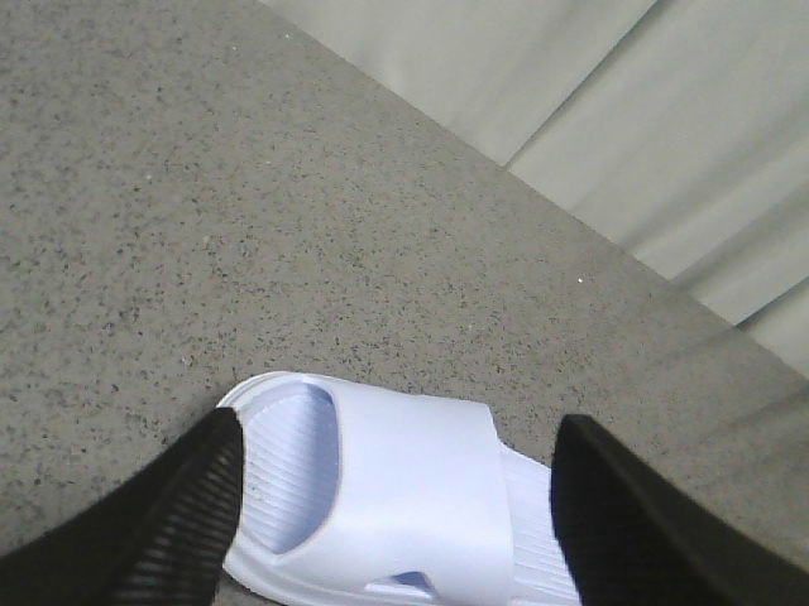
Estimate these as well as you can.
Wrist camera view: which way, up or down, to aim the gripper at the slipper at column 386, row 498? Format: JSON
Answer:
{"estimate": "down"}
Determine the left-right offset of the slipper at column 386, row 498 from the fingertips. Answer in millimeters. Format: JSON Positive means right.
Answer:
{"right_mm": -6}
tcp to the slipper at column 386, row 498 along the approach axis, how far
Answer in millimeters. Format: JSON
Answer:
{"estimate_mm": 98}
